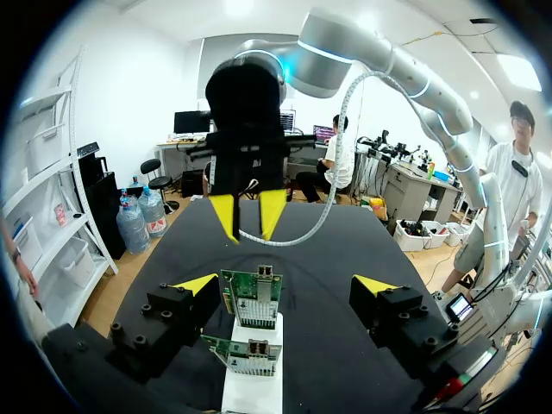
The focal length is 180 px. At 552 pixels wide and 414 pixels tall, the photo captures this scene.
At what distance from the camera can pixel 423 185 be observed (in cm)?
150.8

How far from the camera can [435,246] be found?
158.4cm

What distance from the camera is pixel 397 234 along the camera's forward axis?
5.413 feet

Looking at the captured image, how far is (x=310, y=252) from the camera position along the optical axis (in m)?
0.432

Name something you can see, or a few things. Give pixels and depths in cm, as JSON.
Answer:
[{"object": "metal network port", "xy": [264, 272], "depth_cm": 18.1}]

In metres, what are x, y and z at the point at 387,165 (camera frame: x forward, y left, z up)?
(1.815, -1.195, 0.532)

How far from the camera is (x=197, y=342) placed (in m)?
0.205

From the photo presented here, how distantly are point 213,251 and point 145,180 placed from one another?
7.684 ft

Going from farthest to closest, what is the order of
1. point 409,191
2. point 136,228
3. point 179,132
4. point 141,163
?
point 179,132 → point 141,163 → point 409,191 → point 136,228

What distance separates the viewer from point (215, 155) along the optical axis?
0.179m

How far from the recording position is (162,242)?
39.3 centimetres

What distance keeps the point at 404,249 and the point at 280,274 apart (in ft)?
5.810

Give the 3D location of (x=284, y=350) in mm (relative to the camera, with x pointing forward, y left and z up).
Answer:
(218, 0, -213)

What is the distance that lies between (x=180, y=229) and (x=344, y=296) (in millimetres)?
448

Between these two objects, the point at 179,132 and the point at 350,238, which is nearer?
the point at 350,238

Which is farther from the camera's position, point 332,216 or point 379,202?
point 379,202

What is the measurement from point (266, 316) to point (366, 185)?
2548mm

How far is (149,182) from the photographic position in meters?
1.700
